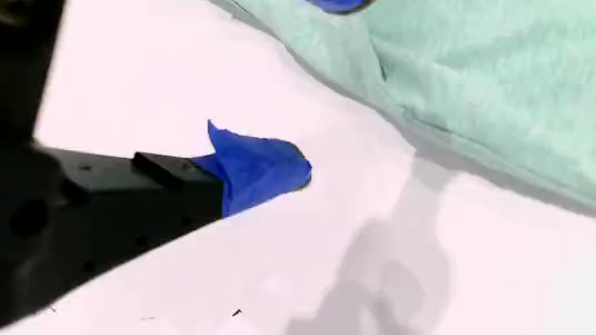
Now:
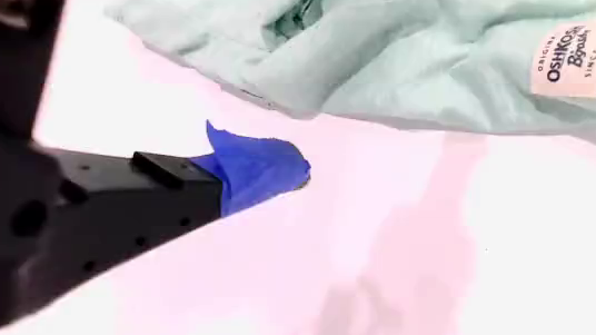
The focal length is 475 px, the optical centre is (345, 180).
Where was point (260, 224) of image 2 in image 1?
[306, 195]
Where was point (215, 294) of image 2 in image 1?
[238, 269]
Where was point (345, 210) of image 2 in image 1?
[410, 184]
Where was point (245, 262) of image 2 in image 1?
[280, 235]
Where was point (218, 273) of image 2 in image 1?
[247, 246]
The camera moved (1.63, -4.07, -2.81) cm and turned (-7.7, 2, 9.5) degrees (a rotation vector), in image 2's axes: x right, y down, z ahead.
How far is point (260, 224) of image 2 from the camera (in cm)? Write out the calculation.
In image 1: (306, 195)
Lens distortion: small
Without the rotation = (306, 195) rotated by (7.7, -2, -9.5) degrees = (287, 139)
Parallax in y = 139 − 224 = -85 px
Pixels from centre = 139 − 180 = -41 px
Depth = (focal length × move down − pixels from centre × move ahead) ÷ parallax = (475 × (-4.07) − (-41) × (-2.81)) ÷ (-85) = (-1933.25 − 115.21) ÷ (-85) = -2048.46 ÷ (-85) = 24.1 cm
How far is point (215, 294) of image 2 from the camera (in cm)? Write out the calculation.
In image 1: (238, 269)
Lens distortion: too large to triangulate
Depth by eye ≈ 24.3 cm
